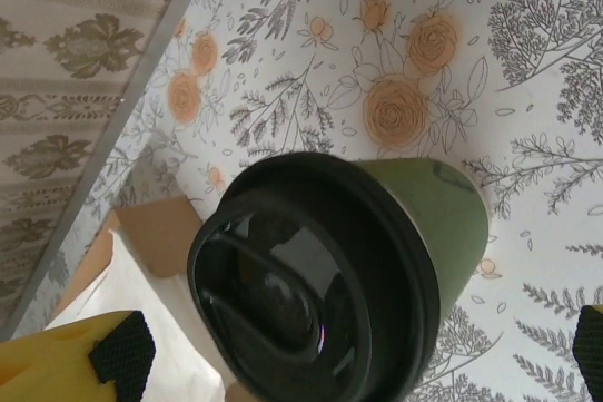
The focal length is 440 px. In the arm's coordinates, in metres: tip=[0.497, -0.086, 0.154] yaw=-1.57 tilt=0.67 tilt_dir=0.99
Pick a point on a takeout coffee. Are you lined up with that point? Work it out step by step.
Takeout coffee: at (334, 274)
Going straight down, the gripper lands at: (421, 286)
Offset right in the picture ≈ -0.019 m
Offset up in the picture ≈ 0.005 m
Picture right, in the arm's axes = (cos(yaw), sin(yaw)) = (cos(-1.57), sin(-1.57)) = (0.001, -1.000)
Picture up, in the arm's axes = (-sin(yaw), cos(yaw)) = (1.000, 0.001)
Move = offset right × picture right + offset up × picture up = -0.019 × (0.001, -1.000) + 0.005 × (1.000, 0.001) = (0.005, 0.019) m
Goal = tip + move = (0.497, -0.086) + (0.005, 0.019) = (0.502, -0.067) m
Length of the move = √(0.005² + 0.019²) = 0.01965 m
Lined up (within 0.02 m)? 0.01965 < 0.02, so yes
